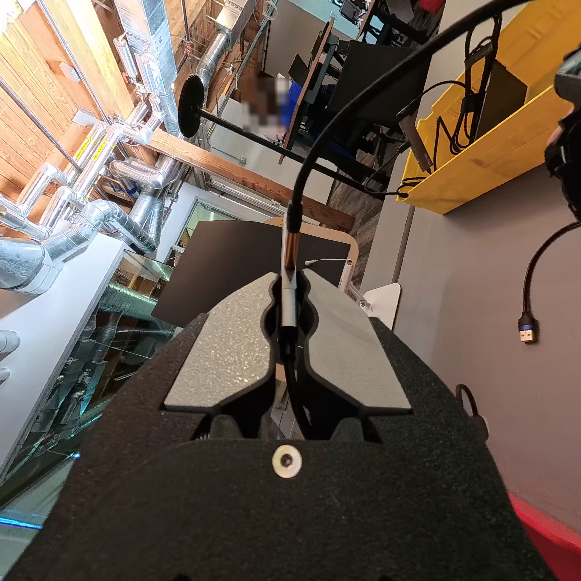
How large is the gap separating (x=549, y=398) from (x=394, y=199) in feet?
2.113

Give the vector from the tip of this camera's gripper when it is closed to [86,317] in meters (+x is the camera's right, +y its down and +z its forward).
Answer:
(-2.043, 0.279, 2.294)

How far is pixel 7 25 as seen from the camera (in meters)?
1.655

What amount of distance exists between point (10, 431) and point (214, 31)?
21.755ft

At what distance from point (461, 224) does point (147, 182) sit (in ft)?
11.492

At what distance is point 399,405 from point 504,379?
0.322 m

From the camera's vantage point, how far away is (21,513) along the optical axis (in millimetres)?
2942

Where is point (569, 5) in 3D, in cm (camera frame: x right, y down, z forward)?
(37.2, -38.1, 32.5)

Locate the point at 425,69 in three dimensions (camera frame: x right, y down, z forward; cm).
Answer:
(68.4, -111.9, 123.4)

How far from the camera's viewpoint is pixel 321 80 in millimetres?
2229

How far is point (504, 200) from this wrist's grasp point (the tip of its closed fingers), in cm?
42.6

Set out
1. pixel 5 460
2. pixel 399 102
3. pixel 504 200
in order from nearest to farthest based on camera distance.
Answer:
pixel 504 200
pixel 399 102
pixel 5 460

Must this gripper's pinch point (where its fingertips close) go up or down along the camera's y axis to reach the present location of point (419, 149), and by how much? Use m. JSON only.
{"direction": "up", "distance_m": 0.263}

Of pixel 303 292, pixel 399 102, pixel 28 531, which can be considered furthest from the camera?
pixel 28 531

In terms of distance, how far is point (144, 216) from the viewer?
325.7 centimetres

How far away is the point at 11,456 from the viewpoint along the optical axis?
2131mm

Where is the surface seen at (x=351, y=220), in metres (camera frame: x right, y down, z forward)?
(0.818, -0.949, 3.287)

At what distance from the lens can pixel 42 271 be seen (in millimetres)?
2201

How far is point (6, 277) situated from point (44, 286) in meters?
0.329

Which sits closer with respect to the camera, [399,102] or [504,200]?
[504,200]

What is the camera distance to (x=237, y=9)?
3.798 meters

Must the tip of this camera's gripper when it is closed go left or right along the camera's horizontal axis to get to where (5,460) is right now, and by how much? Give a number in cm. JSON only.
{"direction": "left", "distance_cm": 243.1}

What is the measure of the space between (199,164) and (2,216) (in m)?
1.855

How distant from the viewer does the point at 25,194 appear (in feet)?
6.910

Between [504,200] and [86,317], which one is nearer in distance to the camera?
[504,200]

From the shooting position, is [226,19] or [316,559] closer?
[316,559]

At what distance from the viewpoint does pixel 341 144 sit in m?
2.823
